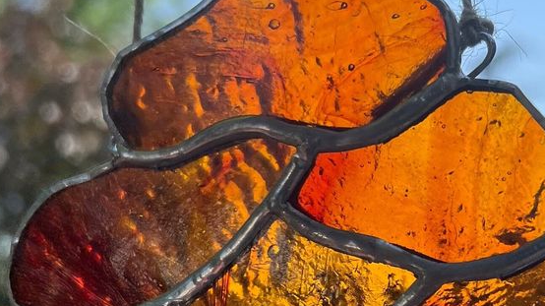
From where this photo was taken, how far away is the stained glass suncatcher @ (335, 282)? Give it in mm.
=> 270 mm
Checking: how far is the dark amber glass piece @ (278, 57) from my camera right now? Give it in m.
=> 0.271 m
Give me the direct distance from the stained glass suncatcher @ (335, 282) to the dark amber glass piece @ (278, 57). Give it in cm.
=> 5.1 cm
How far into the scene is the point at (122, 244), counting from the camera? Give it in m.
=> 0.282 m
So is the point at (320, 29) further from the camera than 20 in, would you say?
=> no
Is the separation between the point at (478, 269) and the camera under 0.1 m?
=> no
